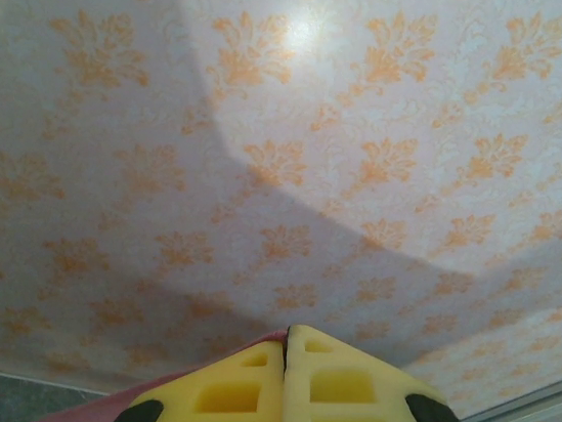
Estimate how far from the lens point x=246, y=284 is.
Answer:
42.0 centimeters
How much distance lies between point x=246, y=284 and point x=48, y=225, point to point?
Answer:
19.1 centimeters
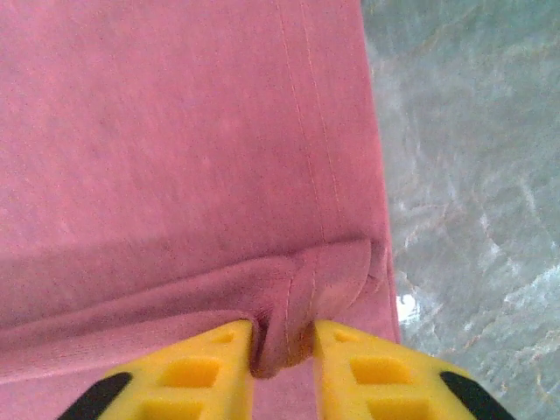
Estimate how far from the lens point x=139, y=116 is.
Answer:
9.8 centimeters
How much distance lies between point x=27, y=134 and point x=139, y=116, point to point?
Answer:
3.4 centimeters
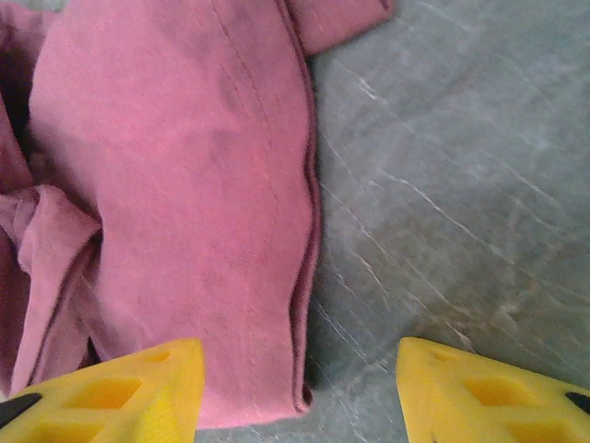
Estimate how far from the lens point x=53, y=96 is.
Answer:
16.8 centimeters
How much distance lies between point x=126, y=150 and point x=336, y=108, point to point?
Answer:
10.3 centimeters
